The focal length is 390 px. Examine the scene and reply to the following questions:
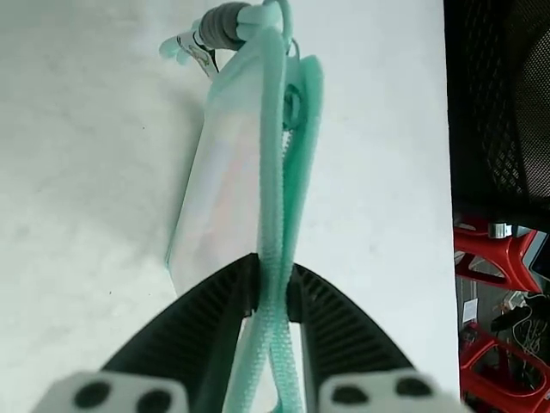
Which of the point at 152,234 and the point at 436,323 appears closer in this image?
the point at 152,234

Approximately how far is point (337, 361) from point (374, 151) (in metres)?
0.285

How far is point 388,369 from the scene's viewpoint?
0.084m

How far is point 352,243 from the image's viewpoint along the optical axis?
1.197 ft

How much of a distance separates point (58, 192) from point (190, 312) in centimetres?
19.1

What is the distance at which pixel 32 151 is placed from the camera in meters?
0.238

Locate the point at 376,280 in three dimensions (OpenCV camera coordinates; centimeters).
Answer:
(9.5, 7.4, 39.0)

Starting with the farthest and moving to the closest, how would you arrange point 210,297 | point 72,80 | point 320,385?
point 72,80 → point 210,297 → point 320,385

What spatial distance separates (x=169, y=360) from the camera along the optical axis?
86mm

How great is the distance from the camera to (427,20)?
1.113ft

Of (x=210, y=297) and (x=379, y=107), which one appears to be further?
(x=379, y=107)

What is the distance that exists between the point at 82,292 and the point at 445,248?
0.351 meters

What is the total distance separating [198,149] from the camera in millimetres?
268

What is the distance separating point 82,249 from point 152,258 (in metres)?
0.046

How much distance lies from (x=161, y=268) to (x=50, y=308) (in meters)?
0.075

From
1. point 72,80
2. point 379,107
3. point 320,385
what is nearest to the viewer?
point 320,385

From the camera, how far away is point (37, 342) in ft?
0.864

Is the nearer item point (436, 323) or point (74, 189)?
point (74, 189)

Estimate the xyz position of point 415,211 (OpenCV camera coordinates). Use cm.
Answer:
(13.4, 0.4, 39.0)

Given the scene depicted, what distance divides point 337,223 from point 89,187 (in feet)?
0.666

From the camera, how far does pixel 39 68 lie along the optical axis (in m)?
0.229

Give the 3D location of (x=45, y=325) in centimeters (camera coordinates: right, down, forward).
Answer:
(-16.1, 8.0, 26.3)

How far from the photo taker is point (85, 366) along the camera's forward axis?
0.282 m
